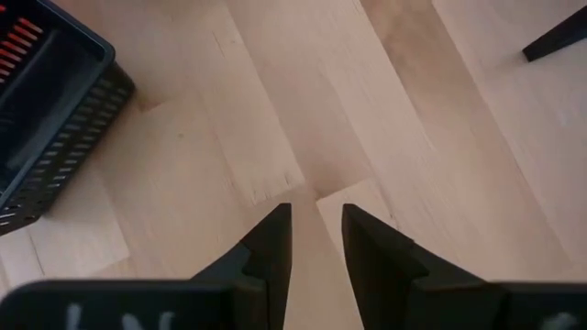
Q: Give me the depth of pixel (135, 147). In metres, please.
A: 0.227 m
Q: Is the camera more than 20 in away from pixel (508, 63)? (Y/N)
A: N
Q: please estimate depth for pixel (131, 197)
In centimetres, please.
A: 22.4 cm
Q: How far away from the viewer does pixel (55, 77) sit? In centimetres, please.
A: 23.4 cm
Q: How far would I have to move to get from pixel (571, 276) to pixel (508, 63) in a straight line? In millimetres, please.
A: 152 mm
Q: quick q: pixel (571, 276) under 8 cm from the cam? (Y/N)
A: N
